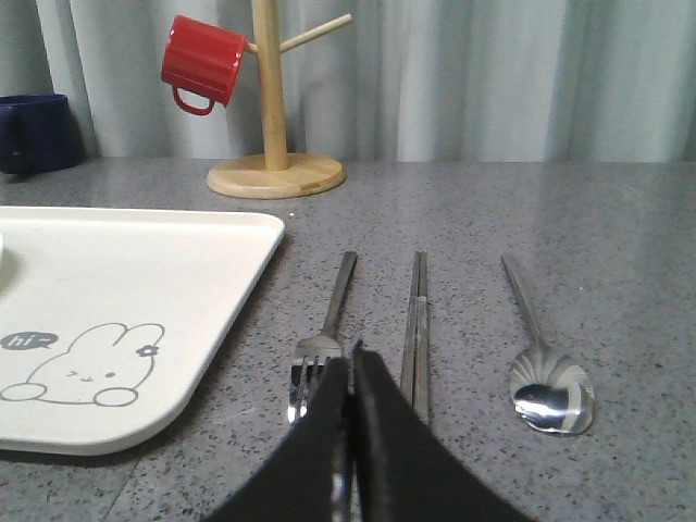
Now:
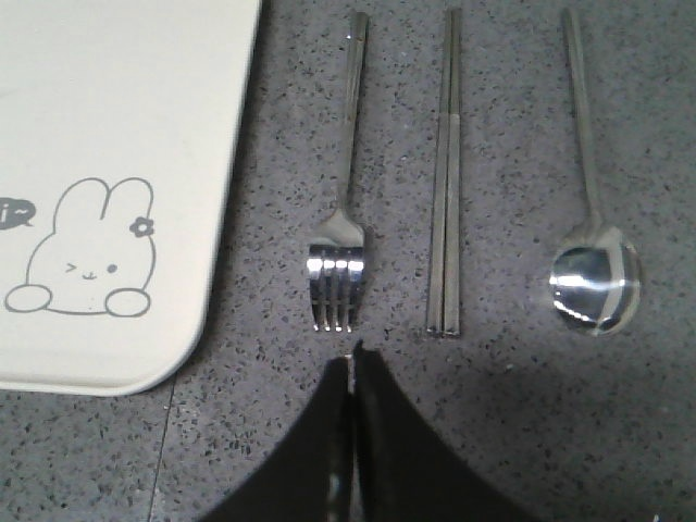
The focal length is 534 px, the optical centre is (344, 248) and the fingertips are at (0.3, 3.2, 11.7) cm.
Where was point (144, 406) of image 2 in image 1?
[102, 476]
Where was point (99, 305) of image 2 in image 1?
[88, 397]
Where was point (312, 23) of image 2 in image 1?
[315, 256]
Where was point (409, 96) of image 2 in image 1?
[386, 290]
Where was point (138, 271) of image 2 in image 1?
[133, 377]
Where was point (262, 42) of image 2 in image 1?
[275, 262]
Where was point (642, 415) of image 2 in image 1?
[618, 497]
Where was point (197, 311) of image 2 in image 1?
[177, 396]
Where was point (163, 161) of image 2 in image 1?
[179, 315]
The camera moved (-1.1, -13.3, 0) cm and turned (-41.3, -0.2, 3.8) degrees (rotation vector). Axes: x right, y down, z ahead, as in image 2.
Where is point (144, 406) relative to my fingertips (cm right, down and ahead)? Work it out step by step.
Match in image 1: (102, 476)
Lens distortion: small
Corrected for the turn = (102, 476) rotated by (41.3, 0.2, -3.8) degrees = (116, 88)
Disparity in y = 88 - 406 = -318 px
Pixels from centre = 88 - 248 = -160 px
Depth = (focal length * move down - pixels from centre * move ahead) / disparity = (534 * (-13.3) - (-160) * 0) / (-318) = (-7102.2 - 0) / (-318) = -7102.2 / (-318) = 22.3 cm
Right of the camera = (x - centre x) * depth / focal length = (144 - 344) * 22.3 / 534 = -8.4 cm
Down from the camera = (y - centre y) * depth / focal length = (406 - 248) * 22.3 / 534 = 6.6 cm
Offset = (right, down, depth) - fingertips = (-8.4, 6.6, 22.3) - (0.3, 3.2, 11.7) = (-8.7, 3.4, 10.6) cm
Between the fingers? no
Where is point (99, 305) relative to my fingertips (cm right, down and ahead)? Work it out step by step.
Match in image 1: (88, 397)
Lens distortion: small
Corrected for the turn = (88, 397) rotated by (41.3, 0.2, -3.8) degrees = (73, 10)
Disparity in y = 10 - 305 = -295 px
Pixels from centre = 10 - 248 = -238 px
Depth = (focal length * move down - pixels from centre * move ahead) / disparity = (534 * (-13.3) - (-238) * 0) / (-295) = (-7102.2 - 0) / (-295) = -7102.2 / (-295) = 24.1 cm
Right of the camera: about -10.9 cm
Down from the camera: about 2.5 cm
Offset = (right, down, depth) - fingertips = (-10.9, 2.5, 24.1) - (0.3, 3.2, 11.7) = (-11.2, -0.7, 12.4) cm
Between the fingers? no
